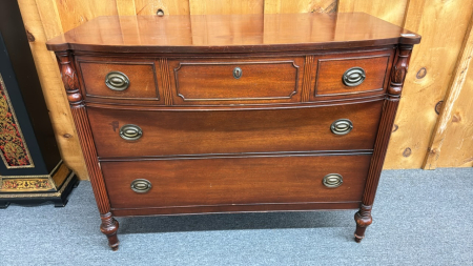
> Is the wooden dresser top near (232, 35) farther from the camera than the turned wooden foot near (109, 229), or is it the other way around?
The turned wooden foot.
> Which is further into the scene, the chest of drawers near (233, 111) or pixel (400, 193)?
Pixel (400, 193).
> Estimate how far from the lens the turned column post near (87, 145) is.
1.49 m.
> What's the range from the camera to pixel (384, 103)?
1.46 m.
> nearer the camera? pixel (197, 174) or pixel (449, 113)
Pixel (197, 174).
